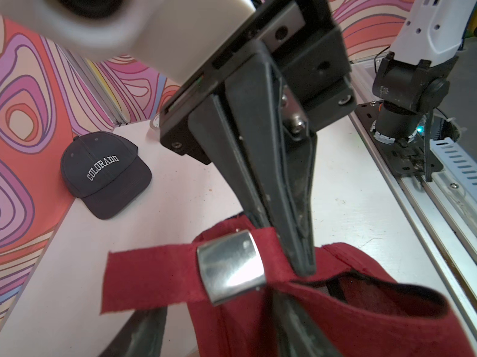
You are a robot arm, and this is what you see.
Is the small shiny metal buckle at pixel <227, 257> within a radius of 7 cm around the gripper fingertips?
yes
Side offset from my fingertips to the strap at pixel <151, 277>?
0.8 in left
